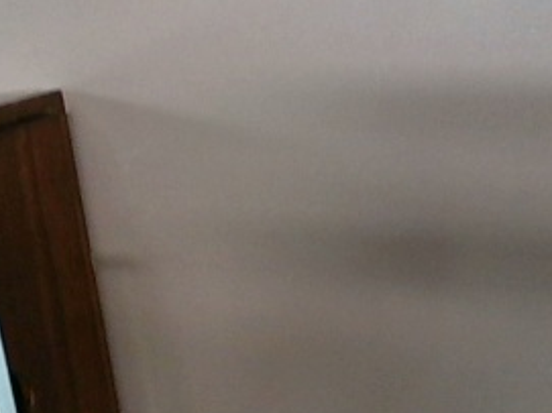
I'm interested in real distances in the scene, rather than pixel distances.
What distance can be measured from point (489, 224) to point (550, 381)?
0.351ft

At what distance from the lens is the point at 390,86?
47.0cm

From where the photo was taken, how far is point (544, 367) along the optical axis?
493 millimetres

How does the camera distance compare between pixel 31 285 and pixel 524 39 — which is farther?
pixel 31 285

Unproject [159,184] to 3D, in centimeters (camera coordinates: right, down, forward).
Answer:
(-7.9, -1.6, 53.7)

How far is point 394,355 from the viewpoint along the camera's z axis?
52.2 centimetres

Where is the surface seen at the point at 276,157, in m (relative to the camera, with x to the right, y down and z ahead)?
(0.000, -0.032, 0.506)

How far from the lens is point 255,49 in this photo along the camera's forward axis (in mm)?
488

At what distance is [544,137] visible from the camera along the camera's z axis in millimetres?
452

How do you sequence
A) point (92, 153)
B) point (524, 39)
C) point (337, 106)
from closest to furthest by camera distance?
point (524, 39)
point (337, 106)
point (92, 153)

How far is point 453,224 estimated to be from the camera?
484 millimetres

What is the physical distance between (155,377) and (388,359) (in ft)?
0.575

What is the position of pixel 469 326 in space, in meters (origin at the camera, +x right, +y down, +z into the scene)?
(0.121, 0.074, 0.501)

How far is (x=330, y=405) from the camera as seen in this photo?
549mm

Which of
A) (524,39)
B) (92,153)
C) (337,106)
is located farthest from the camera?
(92,153)

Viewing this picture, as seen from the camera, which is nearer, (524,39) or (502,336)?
(524,39)

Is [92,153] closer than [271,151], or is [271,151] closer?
[271,151]

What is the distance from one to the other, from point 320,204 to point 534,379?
17.1cm

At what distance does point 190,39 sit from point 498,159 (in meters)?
0.204

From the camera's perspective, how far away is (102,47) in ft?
1.704

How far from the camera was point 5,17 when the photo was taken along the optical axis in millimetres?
536

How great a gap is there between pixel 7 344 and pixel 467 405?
0.955ft

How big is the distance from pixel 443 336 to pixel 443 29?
0.193 m
